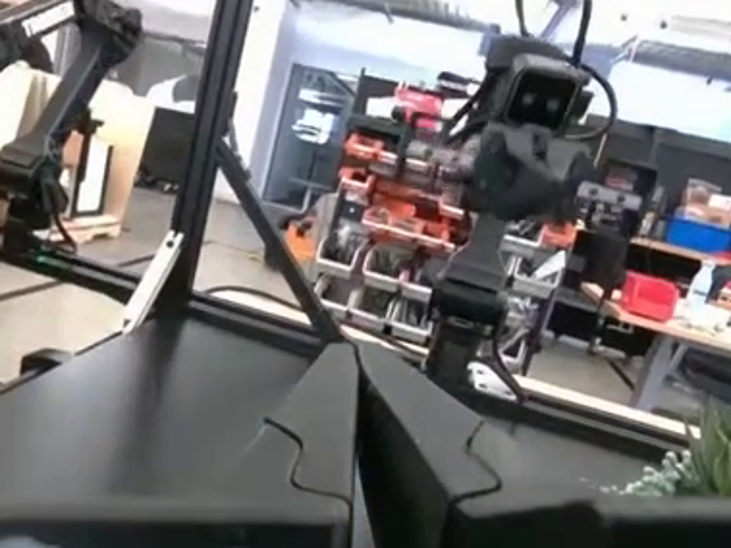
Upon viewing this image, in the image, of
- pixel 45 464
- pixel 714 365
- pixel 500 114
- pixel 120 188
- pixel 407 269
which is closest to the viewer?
pixel 45 464

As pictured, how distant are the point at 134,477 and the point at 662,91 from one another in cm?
459.7

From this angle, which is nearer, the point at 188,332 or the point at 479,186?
the point at 479,186

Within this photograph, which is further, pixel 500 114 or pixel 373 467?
pixel 500 114

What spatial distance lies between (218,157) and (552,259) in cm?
180.7

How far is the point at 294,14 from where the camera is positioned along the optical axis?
473.4 cm

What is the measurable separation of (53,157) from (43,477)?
535 millimetres

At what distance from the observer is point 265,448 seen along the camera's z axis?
6.7 cm

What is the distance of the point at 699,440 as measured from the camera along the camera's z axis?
1.753 feet

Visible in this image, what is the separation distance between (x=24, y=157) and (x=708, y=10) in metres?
4.34

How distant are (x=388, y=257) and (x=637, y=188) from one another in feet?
6.40

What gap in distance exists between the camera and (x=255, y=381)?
0.65 m

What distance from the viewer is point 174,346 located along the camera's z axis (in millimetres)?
670

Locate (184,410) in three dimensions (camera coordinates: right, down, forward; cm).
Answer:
(-16.3, 12.2, 54.3)

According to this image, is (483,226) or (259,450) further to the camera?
(483,226)

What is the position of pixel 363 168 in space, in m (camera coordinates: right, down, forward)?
(-0.016, -0.407, 2.430)

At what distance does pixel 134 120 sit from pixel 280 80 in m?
1.49

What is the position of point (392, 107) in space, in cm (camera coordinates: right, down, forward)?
(9.0, -61.0, 229.5)

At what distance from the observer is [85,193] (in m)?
3.60

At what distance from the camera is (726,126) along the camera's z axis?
13.863 feet

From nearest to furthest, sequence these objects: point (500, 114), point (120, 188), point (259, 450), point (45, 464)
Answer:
point (259, 450)
point (45, 464)
point (500, 114)
point (120, 188)

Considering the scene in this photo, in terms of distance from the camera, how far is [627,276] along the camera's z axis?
249.0 centimetres

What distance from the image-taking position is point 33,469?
399 millimetres
